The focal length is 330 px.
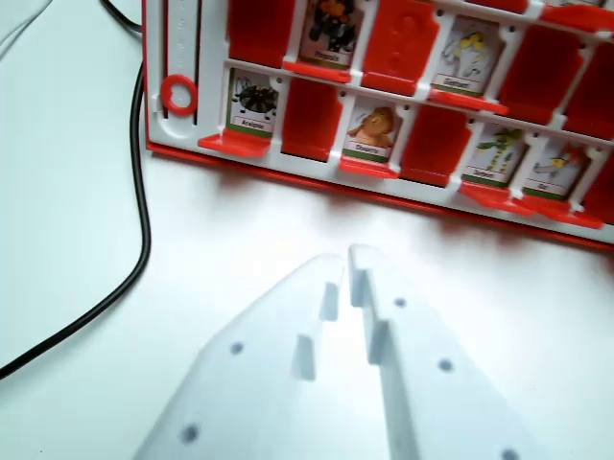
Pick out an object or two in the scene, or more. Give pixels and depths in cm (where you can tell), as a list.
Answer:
- red ring slider (178, 94)
- brown animal (373, 129): 17.1 cm
- red-and-white game board (403, 192): 17.6 cm
- black cable (145, 240)

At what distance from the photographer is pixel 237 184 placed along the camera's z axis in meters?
0.188

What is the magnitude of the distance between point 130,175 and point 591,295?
258 mm

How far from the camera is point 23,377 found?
0.150m

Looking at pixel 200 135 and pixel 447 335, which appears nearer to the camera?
pixel 447 335

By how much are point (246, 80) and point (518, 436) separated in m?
0.169

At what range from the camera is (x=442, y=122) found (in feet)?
0.519

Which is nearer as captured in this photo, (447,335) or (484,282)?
(447,335)

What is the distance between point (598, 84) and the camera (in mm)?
142

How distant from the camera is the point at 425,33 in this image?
0.141 metres

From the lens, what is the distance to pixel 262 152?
0.512 ft

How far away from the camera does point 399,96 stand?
15.3 cm

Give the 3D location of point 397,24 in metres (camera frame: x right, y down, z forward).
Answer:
(0.037, -0.083, 0.141)

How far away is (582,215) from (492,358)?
0.279ft

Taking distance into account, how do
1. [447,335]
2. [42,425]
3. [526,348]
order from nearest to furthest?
[447,335] → [42,425] → [526,348]

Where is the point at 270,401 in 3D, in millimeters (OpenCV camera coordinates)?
(-7, 29, 54)

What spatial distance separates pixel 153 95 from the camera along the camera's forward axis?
167mm

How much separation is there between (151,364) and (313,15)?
0.176 m
